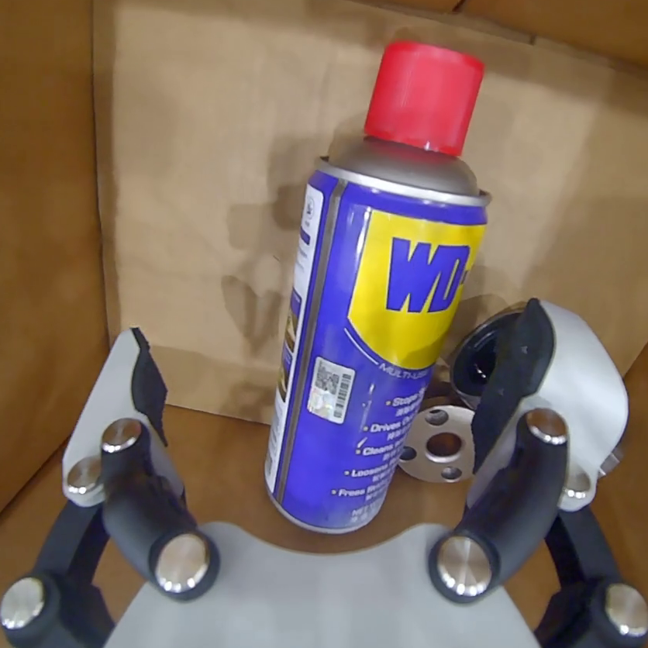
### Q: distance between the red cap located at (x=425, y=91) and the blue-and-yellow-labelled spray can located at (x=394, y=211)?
about 0.037 m

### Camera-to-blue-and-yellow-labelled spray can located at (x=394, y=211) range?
about 0.104 m

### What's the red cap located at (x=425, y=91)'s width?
about 0.031 m

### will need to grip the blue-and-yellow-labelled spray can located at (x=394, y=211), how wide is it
about 0.057 m

